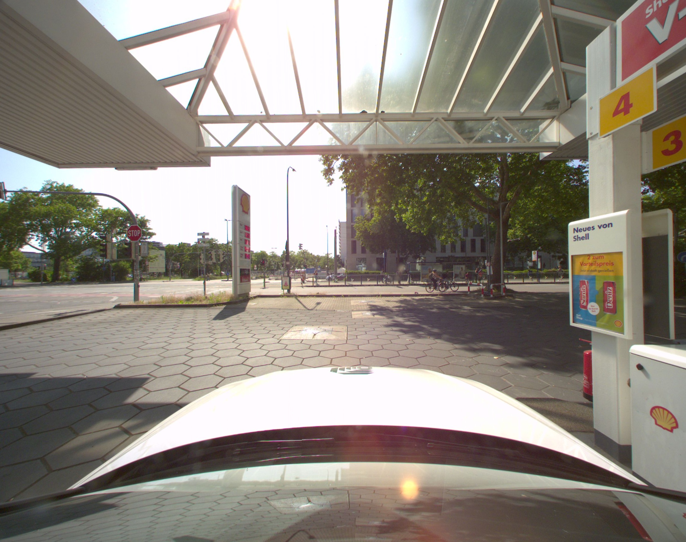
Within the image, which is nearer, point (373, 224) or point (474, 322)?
point (474, 322)

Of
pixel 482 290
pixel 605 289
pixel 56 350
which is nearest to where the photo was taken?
pixel 605 289

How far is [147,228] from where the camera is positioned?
186 ft

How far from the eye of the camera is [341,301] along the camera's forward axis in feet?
42.3

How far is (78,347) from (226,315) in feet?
13.2

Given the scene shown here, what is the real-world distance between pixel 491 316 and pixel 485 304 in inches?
121

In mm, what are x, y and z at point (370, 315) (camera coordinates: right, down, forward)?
(814, 1630, 9133)

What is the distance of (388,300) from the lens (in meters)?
13.1

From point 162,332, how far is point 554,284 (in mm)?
33684

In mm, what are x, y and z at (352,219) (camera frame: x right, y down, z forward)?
(1273, -12566, 65395)

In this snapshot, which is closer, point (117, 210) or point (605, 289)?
point (605, 289)

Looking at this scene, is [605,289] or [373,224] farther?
[373,224]

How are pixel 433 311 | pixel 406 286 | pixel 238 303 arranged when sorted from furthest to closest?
pixel 406 286, pixel 238 303, pixel 433 311

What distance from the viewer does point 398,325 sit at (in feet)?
24.6

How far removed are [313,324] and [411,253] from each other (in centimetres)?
4865

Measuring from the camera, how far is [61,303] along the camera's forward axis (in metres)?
16.1

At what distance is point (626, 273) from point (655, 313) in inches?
12.4

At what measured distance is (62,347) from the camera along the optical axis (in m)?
5.32

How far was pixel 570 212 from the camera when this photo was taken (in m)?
19.4

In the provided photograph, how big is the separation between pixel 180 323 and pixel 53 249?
60445mm

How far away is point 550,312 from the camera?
8.95 m

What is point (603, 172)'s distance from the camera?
195 centimetres

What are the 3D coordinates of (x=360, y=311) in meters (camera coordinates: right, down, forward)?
(0.51, 1.63, 10.10)
